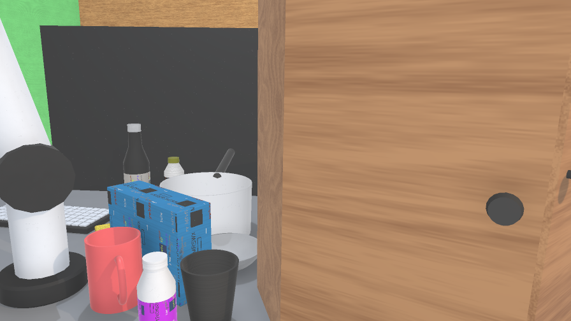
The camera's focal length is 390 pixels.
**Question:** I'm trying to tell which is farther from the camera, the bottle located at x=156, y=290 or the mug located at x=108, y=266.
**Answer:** the mug

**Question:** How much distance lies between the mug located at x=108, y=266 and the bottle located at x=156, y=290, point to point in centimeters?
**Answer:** 12.8 cm

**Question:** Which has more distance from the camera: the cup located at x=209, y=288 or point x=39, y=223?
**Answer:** point x=39, y=223

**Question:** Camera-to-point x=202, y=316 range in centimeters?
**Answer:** 52.6 cm

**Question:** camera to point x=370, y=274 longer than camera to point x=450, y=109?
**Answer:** yes

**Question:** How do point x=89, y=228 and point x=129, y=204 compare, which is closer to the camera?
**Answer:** point x=129, y=204

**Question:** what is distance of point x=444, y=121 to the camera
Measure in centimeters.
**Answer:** 35.6 cm

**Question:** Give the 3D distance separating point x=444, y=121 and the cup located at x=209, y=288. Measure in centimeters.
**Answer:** 35.3 cm

